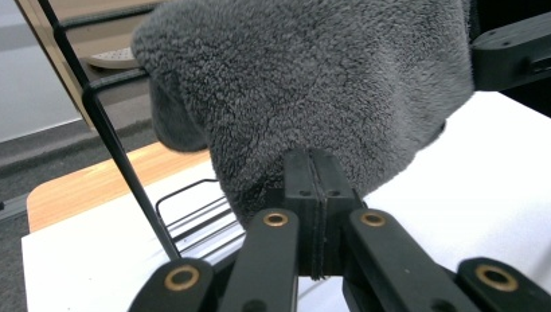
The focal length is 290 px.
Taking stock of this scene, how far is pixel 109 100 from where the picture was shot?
1.53 m

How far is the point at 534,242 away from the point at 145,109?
1.54 m

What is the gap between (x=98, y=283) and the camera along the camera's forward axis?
299 millimetres

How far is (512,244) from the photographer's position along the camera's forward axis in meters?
0.35

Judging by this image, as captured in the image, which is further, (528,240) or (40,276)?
(528,240)

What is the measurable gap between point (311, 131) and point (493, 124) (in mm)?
553

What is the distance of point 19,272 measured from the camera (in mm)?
927

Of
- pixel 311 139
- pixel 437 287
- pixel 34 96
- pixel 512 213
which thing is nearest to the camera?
pixel 437 287

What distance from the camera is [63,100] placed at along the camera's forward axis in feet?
3.96

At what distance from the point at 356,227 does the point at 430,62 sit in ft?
0.38

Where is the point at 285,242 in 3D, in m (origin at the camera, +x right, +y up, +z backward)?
(0.002, -0.019, -0.063)

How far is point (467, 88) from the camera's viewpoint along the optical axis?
0.15m

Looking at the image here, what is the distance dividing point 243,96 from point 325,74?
38 mm

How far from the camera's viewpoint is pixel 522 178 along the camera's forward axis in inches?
16.90

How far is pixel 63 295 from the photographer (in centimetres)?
28.9

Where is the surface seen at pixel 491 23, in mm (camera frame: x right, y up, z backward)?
(836, 513, -1115)

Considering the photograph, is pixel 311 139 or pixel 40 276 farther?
pixel 40 276

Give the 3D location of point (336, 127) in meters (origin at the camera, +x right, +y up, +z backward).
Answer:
(0.026, 0.012, -0.124)

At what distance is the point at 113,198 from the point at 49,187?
0.10 m

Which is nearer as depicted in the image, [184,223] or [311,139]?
[311,139]

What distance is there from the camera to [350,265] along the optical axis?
0.08 meters

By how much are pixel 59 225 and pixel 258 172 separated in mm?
347

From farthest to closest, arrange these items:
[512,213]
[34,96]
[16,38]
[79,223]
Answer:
[34,96], [16,38], [512,213], [79,223]
